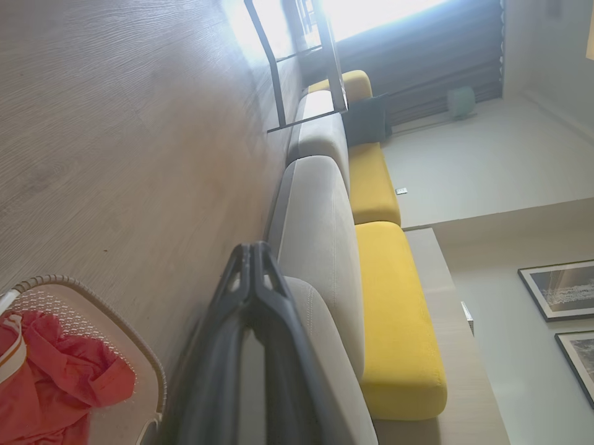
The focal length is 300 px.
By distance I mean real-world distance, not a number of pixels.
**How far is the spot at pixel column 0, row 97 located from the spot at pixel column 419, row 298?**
around 1.954 m

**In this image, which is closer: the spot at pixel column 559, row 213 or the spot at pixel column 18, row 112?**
the spot at pixel column 18, row 112

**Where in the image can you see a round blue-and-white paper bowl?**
not visible

